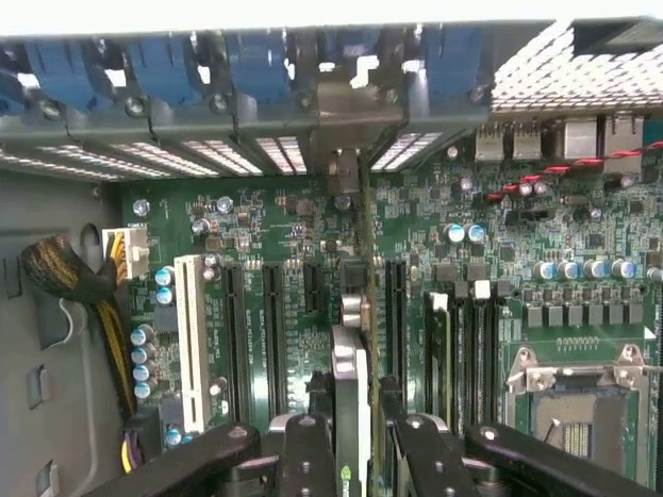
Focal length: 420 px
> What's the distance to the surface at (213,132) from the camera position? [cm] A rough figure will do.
11 centimeters
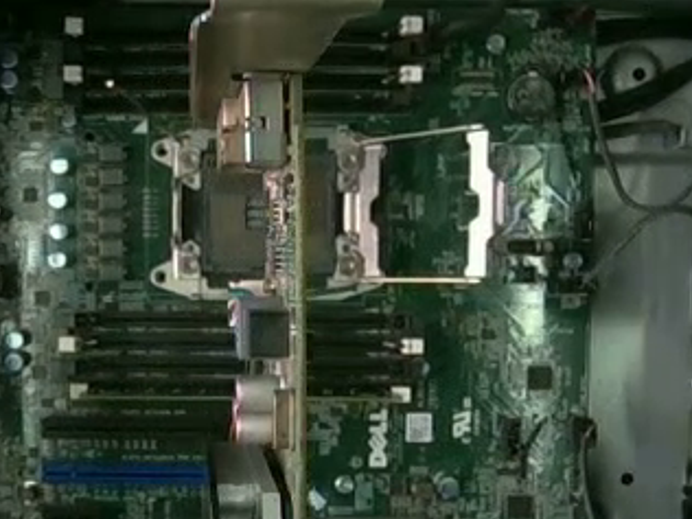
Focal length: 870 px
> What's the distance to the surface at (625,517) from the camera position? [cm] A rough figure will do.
41 centimeters
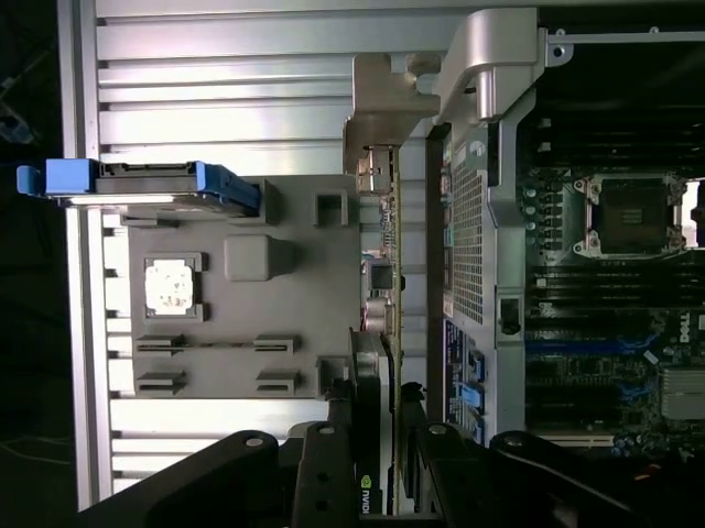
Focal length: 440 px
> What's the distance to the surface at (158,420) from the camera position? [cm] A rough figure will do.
42 centimeters
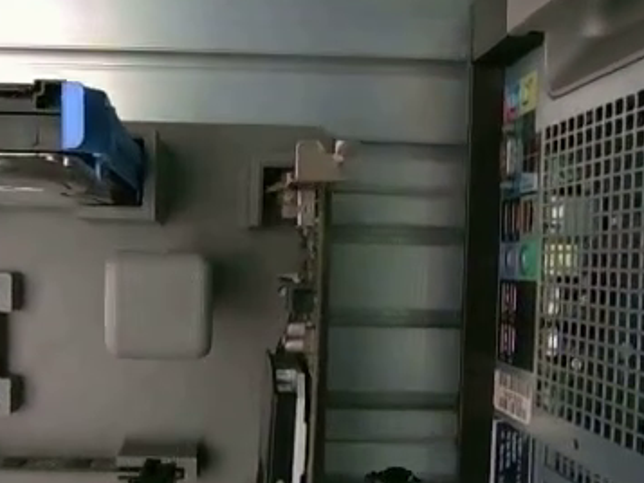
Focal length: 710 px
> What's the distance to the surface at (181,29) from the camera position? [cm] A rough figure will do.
33 centimeters
